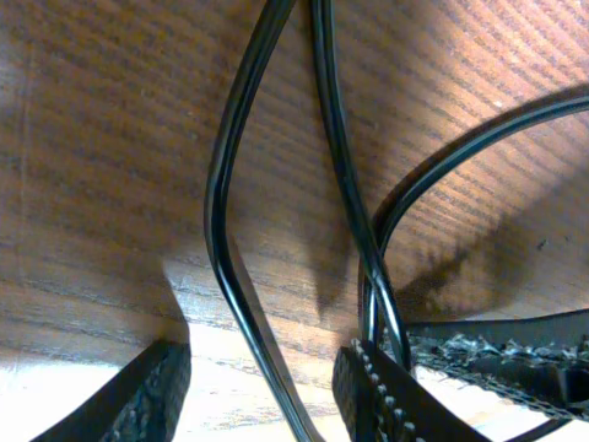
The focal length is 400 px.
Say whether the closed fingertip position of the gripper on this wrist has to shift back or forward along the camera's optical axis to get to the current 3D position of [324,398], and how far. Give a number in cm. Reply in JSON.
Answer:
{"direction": "forward", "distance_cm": 2.7}

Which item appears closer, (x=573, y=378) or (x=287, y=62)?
(x=287, y=62)

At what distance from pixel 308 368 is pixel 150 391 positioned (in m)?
0.051

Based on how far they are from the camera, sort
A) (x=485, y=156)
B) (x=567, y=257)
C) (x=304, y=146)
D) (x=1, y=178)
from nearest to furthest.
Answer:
1. (x=1, y=178)
2. (x=304, y=146)
3. (x=485, y=156)
4. (x=567, y=257)

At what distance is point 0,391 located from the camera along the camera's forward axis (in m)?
0.079

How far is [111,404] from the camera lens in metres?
0.061

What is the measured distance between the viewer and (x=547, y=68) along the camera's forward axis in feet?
0.350

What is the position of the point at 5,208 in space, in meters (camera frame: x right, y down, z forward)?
(-0.051, -0.002, 0.066)

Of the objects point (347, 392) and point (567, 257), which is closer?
point (347, 392)

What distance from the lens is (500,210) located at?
12.1cm

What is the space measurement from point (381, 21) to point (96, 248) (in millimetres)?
74

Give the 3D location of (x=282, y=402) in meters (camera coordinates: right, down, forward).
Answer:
(-0.004, 0.051, 0.113)

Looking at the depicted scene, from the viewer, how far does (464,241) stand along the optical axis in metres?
0.120

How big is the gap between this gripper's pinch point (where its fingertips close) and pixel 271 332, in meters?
0.010

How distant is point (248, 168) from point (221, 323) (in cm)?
3.9

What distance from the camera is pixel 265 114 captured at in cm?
8.0

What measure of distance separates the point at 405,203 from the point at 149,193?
0.062 m

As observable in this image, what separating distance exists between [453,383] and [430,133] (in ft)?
0.318

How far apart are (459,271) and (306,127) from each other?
71 millimetres

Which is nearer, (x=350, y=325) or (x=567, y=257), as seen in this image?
(x=350, y=325)

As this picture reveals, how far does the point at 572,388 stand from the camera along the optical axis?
4.42 inches

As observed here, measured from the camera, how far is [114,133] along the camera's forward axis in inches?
2.74

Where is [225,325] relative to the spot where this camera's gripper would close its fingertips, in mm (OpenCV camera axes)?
(-8, -8, 1)

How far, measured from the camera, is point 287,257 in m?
0.096

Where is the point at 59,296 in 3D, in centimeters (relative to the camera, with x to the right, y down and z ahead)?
(-4.7, 1.5, 7.6)

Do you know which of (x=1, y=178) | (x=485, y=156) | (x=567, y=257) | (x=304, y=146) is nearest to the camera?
(x=1, y=178)

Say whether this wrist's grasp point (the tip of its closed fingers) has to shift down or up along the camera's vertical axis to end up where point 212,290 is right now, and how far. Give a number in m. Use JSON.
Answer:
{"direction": "up", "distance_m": 0.018}
